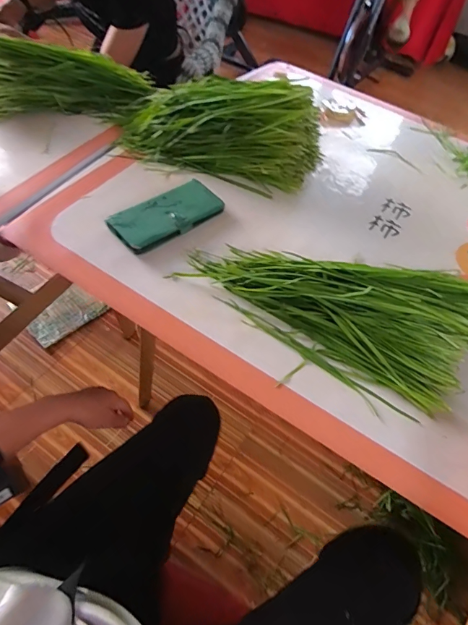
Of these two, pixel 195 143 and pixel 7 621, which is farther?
pixel 195 143

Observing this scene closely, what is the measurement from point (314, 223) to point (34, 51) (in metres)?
0.55

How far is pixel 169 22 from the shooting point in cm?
114.6

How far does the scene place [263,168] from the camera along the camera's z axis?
641 millimetres

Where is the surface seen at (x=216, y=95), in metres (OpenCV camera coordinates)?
(-0.028, -0.341, 0.633)

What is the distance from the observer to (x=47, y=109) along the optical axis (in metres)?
0.71

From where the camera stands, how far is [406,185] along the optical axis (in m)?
0.71

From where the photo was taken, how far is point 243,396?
3.839 feet

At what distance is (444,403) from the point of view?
45.1 cm

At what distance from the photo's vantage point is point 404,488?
0.41 m

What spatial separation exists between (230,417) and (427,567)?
615mm

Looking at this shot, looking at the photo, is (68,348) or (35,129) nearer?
(35,129)

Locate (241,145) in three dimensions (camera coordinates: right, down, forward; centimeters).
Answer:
(1.2, -26.0, 62.8)

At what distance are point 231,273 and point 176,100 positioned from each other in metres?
0.34

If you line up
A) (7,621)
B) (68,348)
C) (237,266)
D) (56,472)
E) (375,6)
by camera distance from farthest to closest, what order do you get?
1. (375,6)
2. (68,348)
3. (56,472)
4. (237,266)
5. (7,621)

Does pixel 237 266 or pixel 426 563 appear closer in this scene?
pixel 237 266

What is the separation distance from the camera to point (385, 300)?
19.00 inches

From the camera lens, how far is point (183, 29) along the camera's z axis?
1.41 m

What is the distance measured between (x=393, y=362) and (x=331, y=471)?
0.75 m

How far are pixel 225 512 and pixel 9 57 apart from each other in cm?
105.2

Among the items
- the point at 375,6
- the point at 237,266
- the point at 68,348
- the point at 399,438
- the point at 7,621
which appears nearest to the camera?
the point at 7,621

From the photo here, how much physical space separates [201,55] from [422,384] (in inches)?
43.14

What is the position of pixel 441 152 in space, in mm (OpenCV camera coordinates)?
(410, -316, 793)
